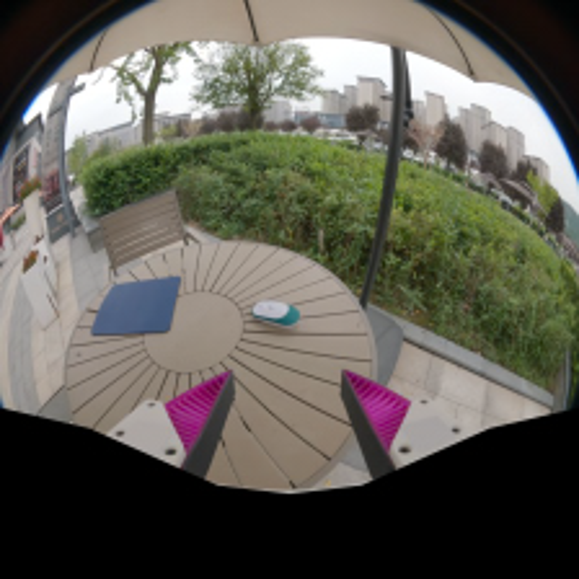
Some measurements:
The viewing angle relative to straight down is 51 deg.
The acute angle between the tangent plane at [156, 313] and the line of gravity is 90 deg.
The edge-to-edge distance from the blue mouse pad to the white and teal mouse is 19.3 cm.
